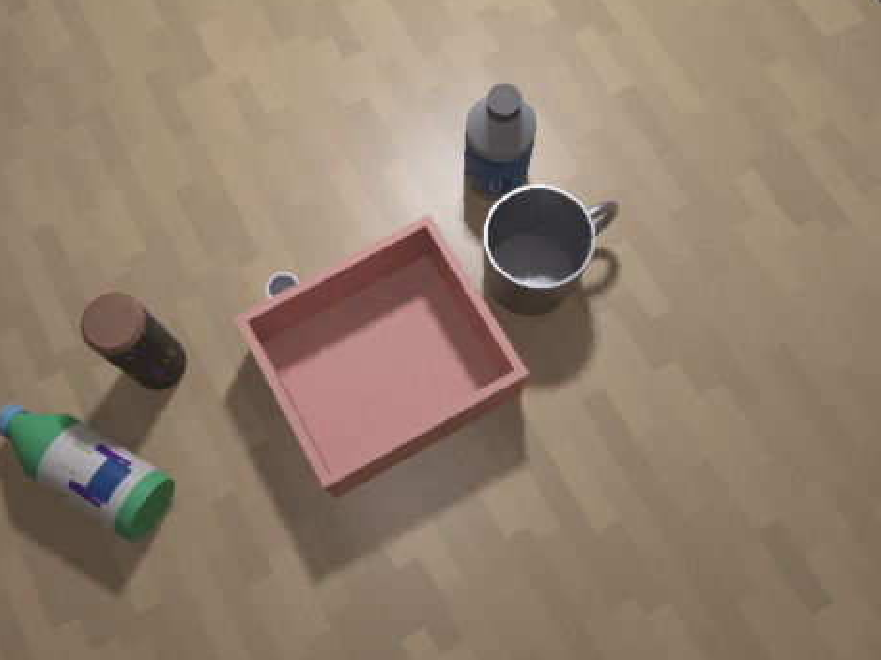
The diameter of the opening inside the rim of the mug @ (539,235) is 9.1 cm.
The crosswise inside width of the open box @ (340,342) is 15.2 cm.
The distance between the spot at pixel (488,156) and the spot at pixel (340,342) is 21.8 cm.
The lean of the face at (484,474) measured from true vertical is 90°.
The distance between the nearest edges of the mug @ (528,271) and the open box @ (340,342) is 2.1 cm.
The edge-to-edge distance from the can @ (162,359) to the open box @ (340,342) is 6.3 cm.
